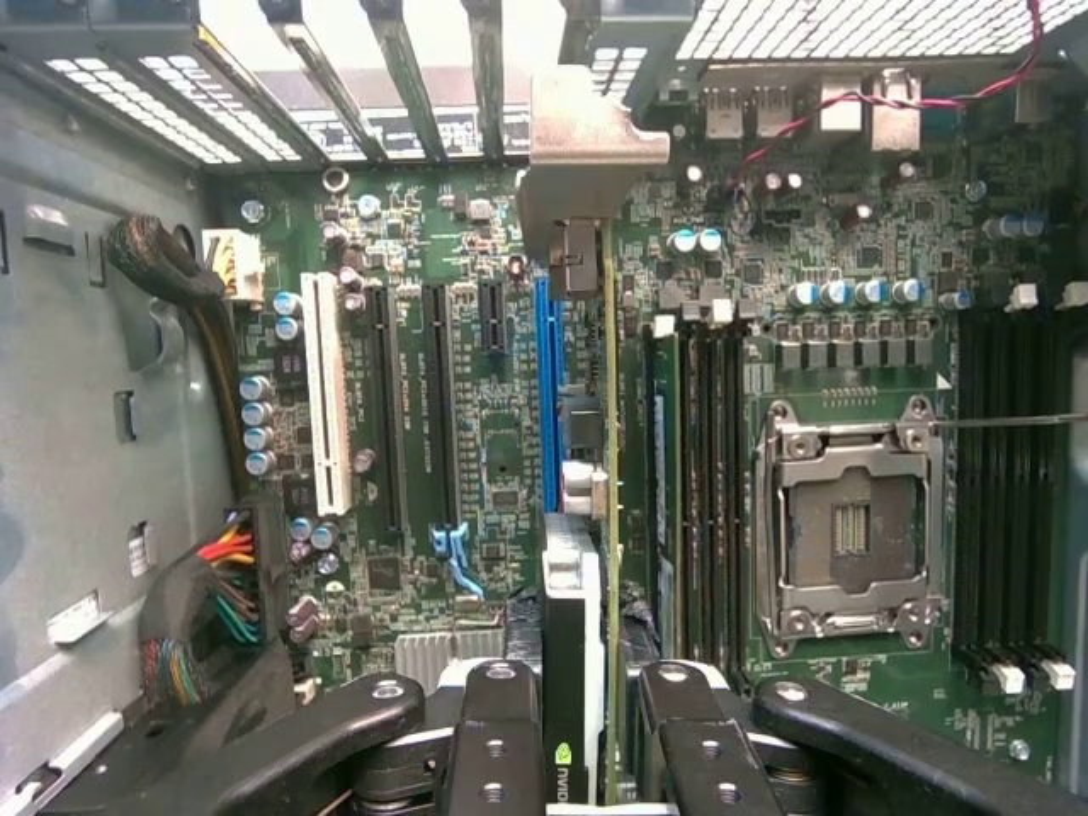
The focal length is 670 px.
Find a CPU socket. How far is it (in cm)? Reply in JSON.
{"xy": [847, 493], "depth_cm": 25.9}
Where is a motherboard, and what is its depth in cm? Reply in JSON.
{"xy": [803, 289], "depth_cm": 24.5}
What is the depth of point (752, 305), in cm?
23.4
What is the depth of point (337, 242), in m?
0.239
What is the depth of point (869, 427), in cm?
25.4
